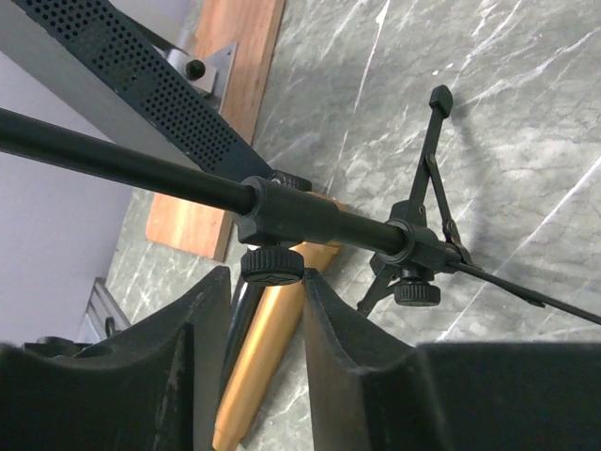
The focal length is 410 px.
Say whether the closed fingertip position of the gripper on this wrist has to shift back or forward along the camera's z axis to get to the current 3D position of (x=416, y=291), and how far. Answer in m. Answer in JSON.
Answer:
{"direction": "forward", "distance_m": 0.050}

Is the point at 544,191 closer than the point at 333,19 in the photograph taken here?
Yes

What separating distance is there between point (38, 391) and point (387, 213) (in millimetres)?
273

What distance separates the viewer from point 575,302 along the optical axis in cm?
20.1

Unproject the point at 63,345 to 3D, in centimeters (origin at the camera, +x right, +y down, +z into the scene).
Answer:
(-28.5, 14.4, 47.4)

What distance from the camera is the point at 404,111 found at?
304 millimetres

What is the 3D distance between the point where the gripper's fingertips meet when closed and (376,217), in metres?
0.17

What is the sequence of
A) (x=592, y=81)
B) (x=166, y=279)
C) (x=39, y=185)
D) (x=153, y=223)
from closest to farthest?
(x=592, y=81), (x=166, y=279), (x=153, y=223), (x=39, y=185)

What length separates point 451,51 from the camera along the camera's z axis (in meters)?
0.28

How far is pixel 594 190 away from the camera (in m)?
0.20

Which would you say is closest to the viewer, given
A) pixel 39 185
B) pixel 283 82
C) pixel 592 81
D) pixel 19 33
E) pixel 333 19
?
pixel 592 81

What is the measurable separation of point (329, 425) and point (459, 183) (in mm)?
220

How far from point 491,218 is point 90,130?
686 mm

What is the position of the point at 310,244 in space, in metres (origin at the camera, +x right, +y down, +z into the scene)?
(0.007, 0.014, 0.293)

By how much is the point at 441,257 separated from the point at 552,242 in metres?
0.06

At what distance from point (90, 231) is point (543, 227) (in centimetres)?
73.4

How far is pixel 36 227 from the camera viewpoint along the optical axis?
0.68 metres

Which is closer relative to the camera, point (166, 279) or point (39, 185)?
point (166, 279)

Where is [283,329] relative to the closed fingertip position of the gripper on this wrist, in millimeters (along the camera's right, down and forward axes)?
(-1, 63, 169)

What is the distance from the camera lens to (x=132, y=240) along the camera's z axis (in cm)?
67.7

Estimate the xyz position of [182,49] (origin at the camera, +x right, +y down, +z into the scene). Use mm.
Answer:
(-146, -217, 493)

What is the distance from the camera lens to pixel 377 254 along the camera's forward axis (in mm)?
194

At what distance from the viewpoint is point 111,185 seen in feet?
2.43

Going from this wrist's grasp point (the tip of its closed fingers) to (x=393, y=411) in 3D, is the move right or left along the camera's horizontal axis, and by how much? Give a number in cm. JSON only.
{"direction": "right", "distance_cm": 2.3}

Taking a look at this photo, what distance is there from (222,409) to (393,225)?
0.24 meters

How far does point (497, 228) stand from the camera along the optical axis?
0.775 feet

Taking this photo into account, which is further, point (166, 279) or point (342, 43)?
point (166, 279)
